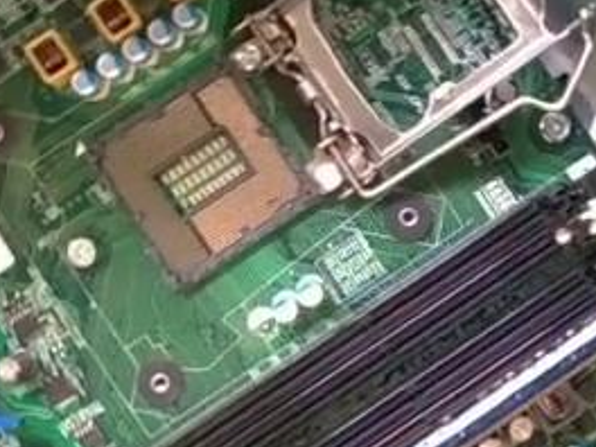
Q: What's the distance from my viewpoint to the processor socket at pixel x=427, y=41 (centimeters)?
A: 22.2
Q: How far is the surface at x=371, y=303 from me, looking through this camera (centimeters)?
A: 22.2
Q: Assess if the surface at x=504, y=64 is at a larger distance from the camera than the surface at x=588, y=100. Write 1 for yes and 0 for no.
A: 0
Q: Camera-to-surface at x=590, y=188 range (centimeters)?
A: 20.1
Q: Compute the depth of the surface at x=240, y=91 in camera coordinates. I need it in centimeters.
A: 22.2
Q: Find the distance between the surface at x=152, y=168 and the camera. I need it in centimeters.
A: 22.4
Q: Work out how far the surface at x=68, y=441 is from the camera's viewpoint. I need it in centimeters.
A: 22.9
